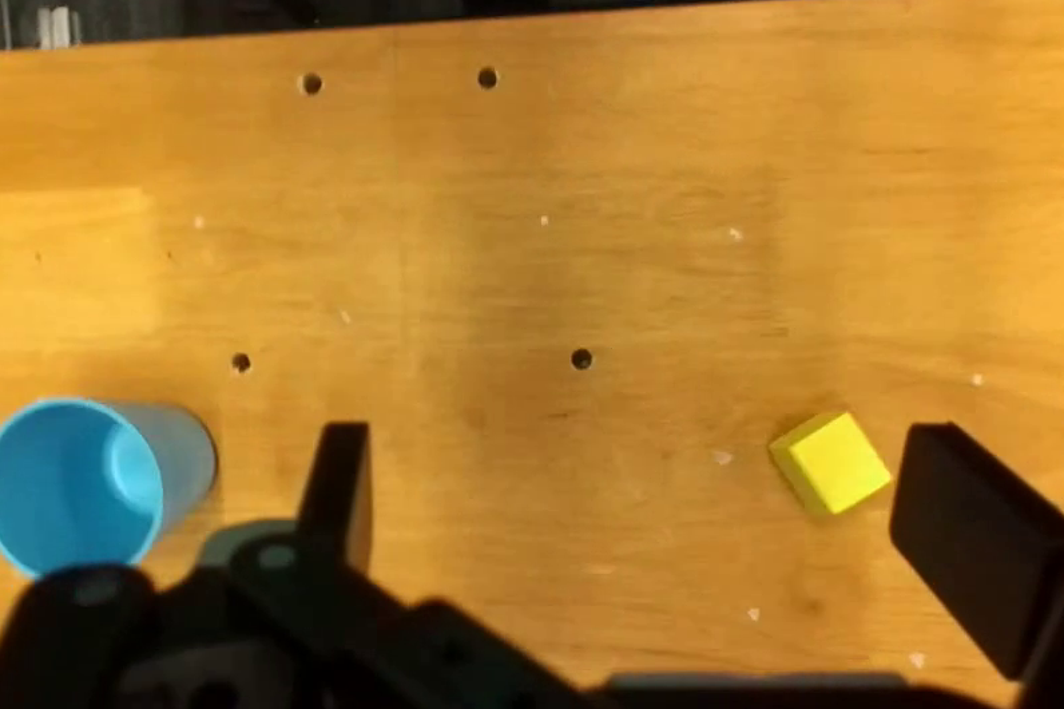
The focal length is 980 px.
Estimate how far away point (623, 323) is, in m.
0.460
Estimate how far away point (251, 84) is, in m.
0.483
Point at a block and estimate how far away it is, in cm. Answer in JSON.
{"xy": [834, 462], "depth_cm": 42.8}
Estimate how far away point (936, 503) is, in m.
0.148
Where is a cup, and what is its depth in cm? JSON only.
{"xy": [94, 482], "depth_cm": 48.9}
